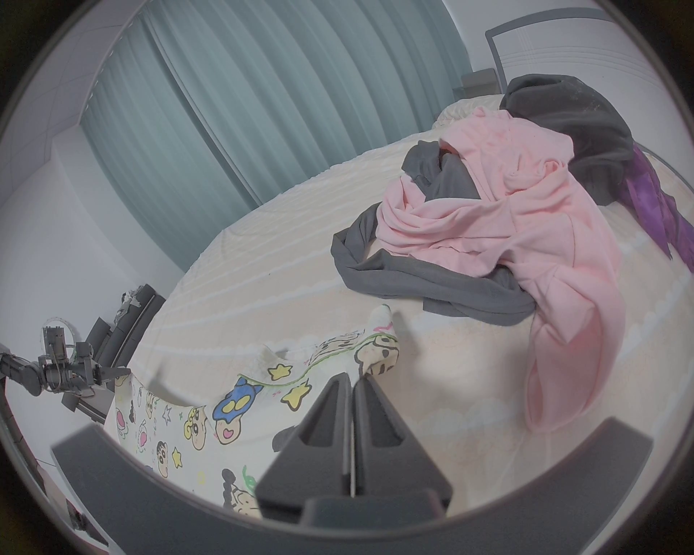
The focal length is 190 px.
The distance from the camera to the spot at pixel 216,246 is 33.2 inches.
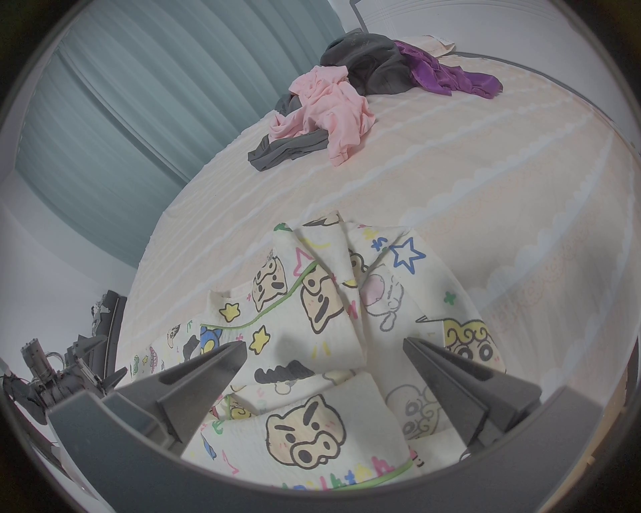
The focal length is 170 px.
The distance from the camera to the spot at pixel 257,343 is 4.7 inches.
